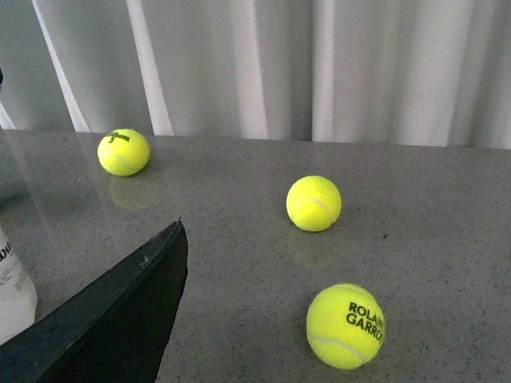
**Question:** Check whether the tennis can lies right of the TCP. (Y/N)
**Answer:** N

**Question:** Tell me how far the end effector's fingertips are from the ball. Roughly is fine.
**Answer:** 25 centimeters

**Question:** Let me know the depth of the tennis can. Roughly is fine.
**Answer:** 33 centimeters

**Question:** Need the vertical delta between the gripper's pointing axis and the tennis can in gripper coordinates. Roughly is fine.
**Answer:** 19 centimeters down

